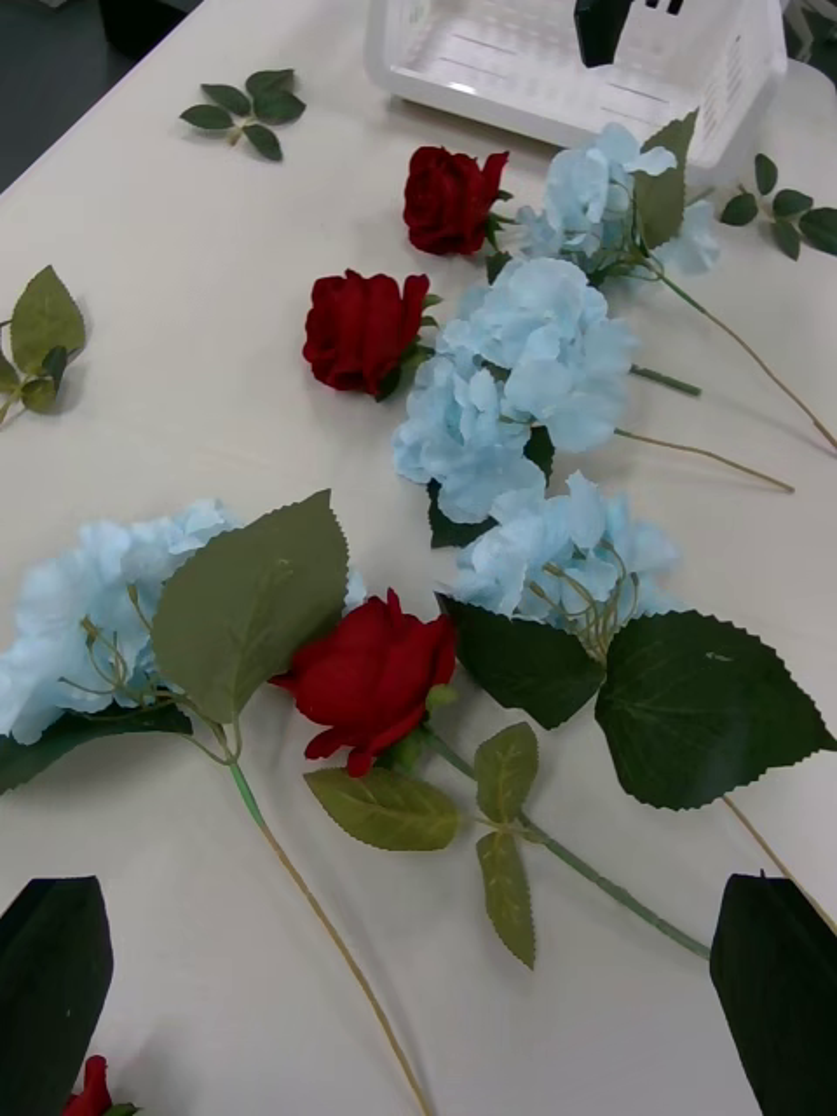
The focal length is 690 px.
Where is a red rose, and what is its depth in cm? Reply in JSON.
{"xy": [375, 675], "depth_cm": 30.3}
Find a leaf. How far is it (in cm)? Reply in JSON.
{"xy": [675, 710], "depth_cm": 28.4}
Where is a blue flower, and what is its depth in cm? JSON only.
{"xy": [51, 660], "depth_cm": 28.4}
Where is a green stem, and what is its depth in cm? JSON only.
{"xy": [435, 741], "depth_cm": 35.0}
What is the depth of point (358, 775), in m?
0.302
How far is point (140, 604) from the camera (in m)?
0.298
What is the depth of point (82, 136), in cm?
55.6
